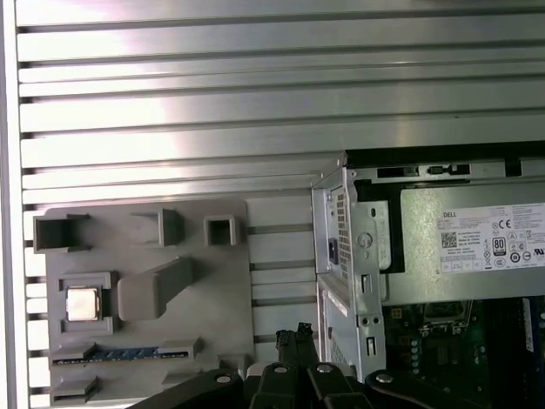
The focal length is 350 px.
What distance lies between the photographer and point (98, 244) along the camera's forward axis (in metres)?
0.37

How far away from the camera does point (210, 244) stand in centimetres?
34.1

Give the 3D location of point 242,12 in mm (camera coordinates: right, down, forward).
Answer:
(-34, -220, 394)

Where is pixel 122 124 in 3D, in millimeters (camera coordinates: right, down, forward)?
(-168, -90, 386)

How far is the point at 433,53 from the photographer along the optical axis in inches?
15.63

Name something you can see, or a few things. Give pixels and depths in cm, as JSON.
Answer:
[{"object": "cpu", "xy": [83, 304], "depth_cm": 35.4}, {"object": "holder", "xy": [224, 292], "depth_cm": 37.2}]

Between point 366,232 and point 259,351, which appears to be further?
point 259,351

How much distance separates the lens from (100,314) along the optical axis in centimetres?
35.6

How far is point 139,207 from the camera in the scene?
1.233ft

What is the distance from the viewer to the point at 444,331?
36.1cm

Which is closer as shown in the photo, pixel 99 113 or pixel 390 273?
pixel 390 273

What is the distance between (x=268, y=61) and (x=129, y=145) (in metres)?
0.18

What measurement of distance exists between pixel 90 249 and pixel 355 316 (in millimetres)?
297

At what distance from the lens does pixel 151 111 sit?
1.270 ft

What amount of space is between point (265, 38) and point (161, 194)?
0.21 metres

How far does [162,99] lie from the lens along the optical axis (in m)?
0.39

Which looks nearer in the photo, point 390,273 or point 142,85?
point 390,273

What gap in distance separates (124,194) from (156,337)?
159 mm
